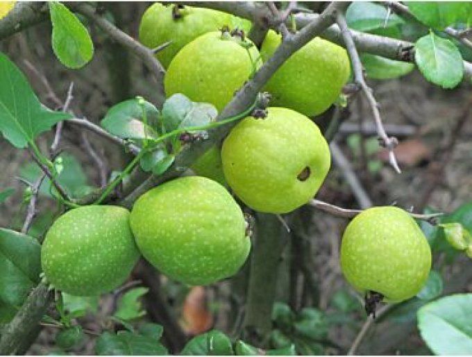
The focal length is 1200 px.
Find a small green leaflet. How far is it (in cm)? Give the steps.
Location: (439, 60)
Edge pixels: (420, 37), (457, 84)
Size in the image = sqrt((457 - 420)^2 + (84 - 37)^2) = 60 px
Real size: about 2.3 cm
Depth = focal length * real size / size in the image = 1200 * 2.3 / 60 = 46.0 cm
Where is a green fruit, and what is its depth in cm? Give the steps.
Location: (191, 230)
Edge pixels: (137, 201), (245, 260)
Size in the image = sqrt((245 - 137)^2 + (260 - 201)^2) = 123 px
Real size: about 4.6 cm
Depth = focal length * real size / size in the image = 1200 * 4.6 / 123 = 44.9 cm
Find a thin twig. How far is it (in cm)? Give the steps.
Location: (368, 91)
Edge pixels: (337, 13), (398, 173)
Size in the image = sqrt((398 - 337)^2 + (173 - 13)^2) = 171 px
Real size: about 6.2 cm
Depth = focal length * real size / size in the image = 1200 * 6.2 / 171 = 43.5 cm
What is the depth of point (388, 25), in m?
0.561
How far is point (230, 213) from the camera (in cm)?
45.2
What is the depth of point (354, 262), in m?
0.478
